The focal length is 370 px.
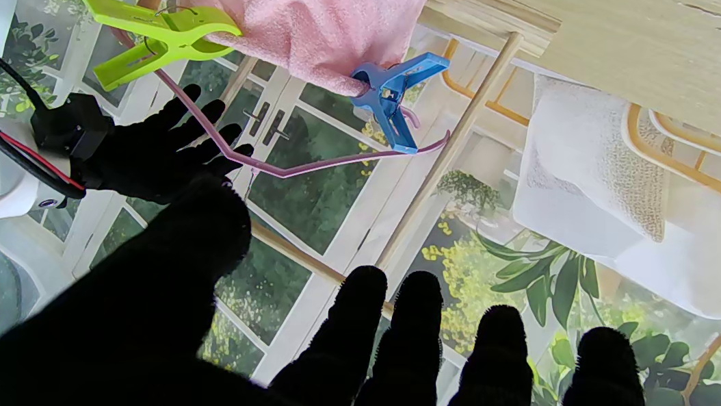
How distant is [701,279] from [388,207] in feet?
1.354

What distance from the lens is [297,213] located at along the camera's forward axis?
26.53 inches

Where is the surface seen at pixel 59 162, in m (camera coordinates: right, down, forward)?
(-0.250, -0.034, 0.303)

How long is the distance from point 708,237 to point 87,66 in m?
1.189

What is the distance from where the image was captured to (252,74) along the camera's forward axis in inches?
28.73

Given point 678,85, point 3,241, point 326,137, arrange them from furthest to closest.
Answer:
point 3,241 > point 326,137 > point 678,85

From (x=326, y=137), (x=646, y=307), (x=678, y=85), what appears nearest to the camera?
(x=678, y=85)

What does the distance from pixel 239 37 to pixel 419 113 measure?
0.314 m

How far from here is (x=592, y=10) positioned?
298mm

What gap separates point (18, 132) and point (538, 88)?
60.8 centimetres

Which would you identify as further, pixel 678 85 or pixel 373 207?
pixel 373 207

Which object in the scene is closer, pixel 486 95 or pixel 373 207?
pixel 486 95

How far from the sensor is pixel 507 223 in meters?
0.568

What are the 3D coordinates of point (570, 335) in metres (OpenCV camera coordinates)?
(0.292, 0.184, 0.527)

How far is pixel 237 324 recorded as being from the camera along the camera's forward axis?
0.738m

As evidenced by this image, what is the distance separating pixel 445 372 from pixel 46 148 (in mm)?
567

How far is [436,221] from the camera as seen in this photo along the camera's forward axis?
0.609 metres

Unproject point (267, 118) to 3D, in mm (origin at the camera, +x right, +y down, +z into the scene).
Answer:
(-179, -162, 710)

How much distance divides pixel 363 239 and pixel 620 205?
1.216 ft

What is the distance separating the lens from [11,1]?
33.94 inches

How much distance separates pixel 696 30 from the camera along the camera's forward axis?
0.259 meters

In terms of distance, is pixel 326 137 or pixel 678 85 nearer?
pixel 678 85

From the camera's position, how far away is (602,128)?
0.516 m
